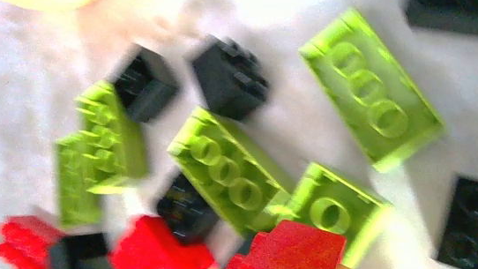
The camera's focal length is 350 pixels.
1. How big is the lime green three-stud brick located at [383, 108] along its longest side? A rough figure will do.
0.07 metres
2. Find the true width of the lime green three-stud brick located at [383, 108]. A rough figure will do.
0.03 metres
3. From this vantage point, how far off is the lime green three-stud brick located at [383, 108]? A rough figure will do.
0.14 metres
